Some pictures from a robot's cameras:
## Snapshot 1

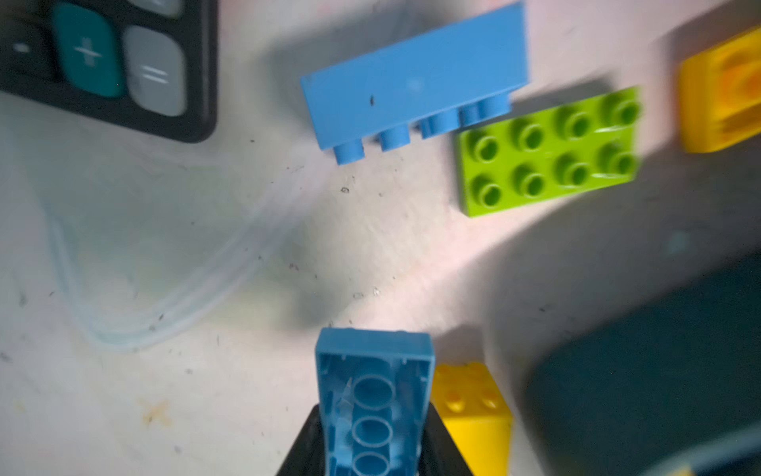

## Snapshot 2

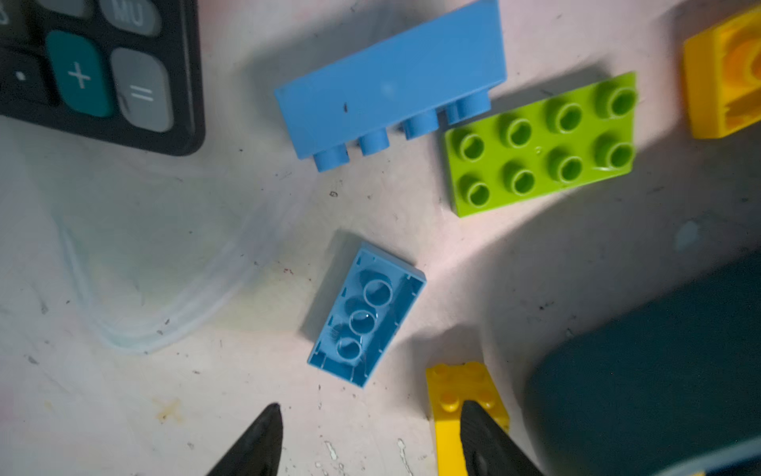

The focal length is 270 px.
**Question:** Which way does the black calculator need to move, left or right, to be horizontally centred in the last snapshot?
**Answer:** Right

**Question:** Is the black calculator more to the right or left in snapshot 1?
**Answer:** Left

